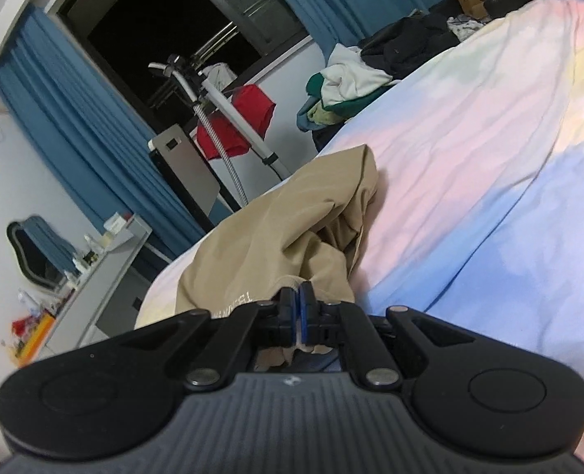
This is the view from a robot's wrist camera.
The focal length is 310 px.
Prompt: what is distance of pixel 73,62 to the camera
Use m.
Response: Approx. 1.27 m.

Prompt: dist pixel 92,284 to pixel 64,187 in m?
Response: Approx. 0.95 m.

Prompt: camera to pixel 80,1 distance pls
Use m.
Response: Approx. 1.21 m.

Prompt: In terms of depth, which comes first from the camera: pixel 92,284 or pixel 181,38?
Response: Pixel 92,284.

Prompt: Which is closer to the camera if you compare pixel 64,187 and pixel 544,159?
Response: Pixel 544,159.

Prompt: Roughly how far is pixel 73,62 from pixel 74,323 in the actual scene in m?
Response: Approx. 1.50 m.

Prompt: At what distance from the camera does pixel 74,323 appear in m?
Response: Approx. 1.04 m.

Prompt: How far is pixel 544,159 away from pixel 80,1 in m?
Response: Approx. 2.47 m.

